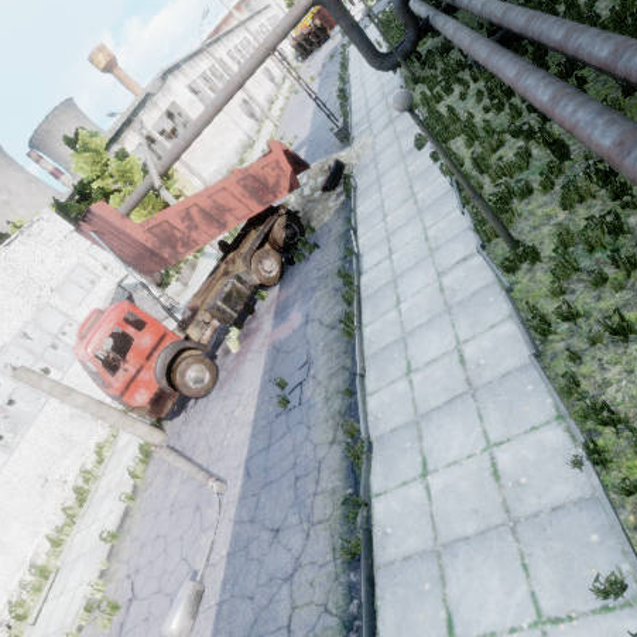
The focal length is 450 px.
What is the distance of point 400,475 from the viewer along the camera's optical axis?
268 inches

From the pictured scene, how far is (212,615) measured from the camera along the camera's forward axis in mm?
7866

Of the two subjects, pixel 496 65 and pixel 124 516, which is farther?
pixel 124 516

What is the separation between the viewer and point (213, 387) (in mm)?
14006

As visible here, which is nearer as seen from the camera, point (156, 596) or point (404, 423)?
point (404, 423)

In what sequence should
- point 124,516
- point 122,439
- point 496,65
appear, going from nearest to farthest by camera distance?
point 496,65 < point 124,516 < point 122,439

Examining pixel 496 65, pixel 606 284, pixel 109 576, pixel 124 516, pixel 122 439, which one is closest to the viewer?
pixel 606 284

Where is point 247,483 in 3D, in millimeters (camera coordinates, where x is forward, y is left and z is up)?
(9518, 1484, -3443)

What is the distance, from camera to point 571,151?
8576 millimetres

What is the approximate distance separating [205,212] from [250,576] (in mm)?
10120

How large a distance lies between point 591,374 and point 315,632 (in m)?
4.96

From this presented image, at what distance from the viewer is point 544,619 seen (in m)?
4.49

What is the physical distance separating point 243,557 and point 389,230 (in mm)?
8302

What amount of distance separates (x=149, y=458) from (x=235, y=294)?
5.81m

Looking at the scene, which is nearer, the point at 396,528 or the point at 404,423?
the point at 396,528

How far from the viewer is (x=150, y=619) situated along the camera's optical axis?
29.7 ft

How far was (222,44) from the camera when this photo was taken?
183 ft

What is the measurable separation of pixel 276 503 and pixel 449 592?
3943mm

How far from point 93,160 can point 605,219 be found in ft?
90.8

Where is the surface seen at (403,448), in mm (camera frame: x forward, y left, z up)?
(7088, -1313, -2012)

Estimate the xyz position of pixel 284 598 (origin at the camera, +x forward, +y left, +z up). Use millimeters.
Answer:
(6960, 521, -4241)

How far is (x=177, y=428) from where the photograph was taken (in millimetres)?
14048

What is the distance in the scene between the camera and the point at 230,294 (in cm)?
1418
